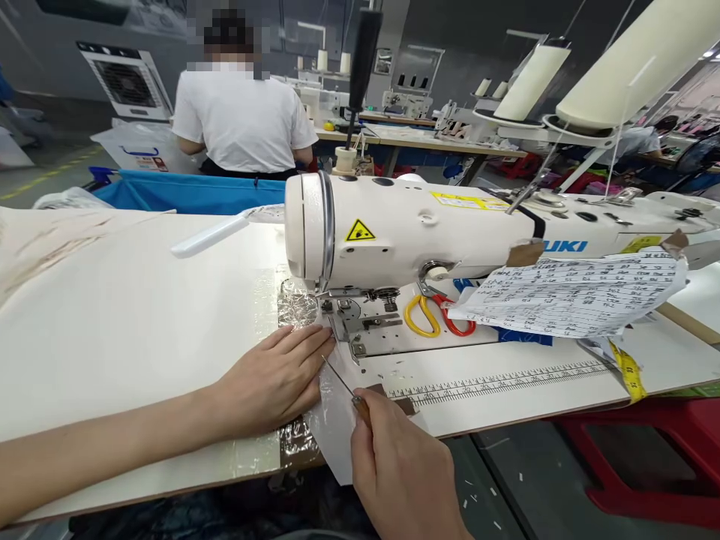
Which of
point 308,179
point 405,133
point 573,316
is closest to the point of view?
point 308,179

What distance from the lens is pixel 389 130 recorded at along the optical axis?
4.725ft

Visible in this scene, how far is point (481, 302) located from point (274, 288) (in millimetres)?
291

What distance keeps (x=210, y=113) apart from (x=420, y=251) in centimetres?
98.4

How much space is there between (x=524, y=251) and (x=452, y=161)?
6.393 ft

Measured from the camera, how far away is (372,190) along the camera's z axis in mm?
169

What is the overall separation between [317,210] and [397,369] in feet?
0.885

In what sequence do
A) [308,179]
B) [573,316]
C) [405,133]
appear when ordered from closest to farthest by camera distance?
[308,179], [573,316], [405,133]

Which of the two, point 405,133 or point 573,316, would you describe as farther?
point 405,133

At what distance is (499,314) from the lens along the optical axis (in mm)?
297

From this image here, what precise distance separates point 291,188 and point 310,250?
0.188 feet

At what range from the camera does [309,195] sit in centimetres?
15.7

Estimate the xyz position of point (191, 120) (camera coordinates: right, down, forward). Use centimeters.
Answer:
(-56.1, -66.1, 77.5)

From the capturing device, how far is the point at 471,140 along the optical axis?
1.557m

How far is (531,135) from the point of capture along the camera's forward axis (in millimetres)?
436

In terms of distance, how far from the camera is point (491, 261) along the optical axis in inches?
8.12

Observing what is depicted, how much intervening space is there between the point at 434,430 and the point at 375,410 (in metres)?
0.101

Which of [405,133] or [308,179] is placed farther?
[405,133]

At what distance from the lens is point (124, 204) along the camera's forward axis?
25.91 inches

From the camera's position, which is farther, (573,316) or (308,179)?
(573,316)

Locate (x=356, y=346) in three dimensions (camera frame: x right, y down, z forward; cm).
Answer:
(-0.5, 13.3, 31.1)

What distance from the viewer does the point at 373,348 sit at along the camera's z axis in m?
0.314

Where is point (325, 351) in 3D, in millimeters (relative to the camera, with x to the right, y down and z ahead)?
(-41, 129, 281)
